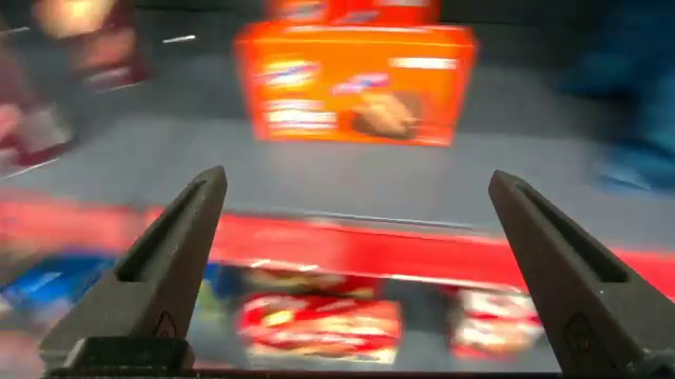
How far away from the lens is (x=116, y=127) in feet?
1.129

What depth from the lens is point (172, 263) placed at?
81 millimetres

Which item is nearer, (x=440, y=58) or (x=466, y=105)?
(x=440, y=58)

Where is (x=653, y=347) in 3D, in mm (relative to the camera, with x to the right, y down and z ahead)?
(56, 29, 63)

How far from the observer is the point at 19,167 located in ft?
1.010

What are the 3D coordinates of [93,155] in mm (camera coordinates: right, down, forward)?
(-226, -30, 320)

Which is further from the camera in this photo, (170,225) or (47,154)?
(47,154)

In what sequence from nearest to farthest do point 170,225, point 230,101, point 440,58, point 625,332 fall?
point 625,332 → point 170,225 → point 440,58 → point 230,101

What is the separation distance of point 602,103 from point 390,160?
10.83 inches

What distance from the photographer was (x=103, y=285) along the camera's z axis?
7.3 centimetres

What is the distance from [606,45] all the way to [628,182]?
0.556 ft

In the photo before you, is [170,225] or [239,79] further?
[239,79]

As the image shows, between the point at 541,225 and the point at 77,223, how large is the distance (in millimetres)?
341

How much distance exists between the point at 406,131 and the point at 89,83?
1.199 ft

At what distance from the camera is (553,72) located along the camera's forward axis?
0.432m

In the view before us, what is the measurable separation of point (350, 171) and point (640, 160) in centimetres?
25.4

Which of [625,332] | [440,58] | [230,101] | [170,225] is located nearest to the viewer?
[625,332]

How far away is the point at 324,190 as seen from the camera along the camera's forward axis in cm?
29.2

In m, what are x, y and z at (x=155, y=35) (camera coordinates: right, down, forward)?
(-0.241, -0.202, 0.457)

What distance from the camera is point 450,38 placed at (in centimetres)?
26.9

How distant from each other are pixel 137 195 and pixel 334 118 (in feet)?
0.594

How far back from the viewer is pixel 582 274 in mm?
78

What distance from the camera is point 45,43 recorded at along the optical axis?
18.14 inches
